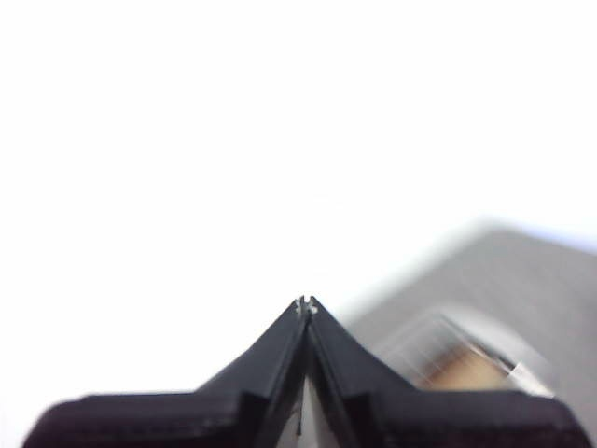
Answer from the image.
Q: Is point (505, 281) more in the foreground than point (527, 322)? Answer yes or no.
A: no
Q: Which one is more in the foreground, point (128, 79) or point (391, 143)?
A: point (128, 79)
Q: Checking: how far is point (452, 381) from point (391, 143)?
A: 54.7 cm
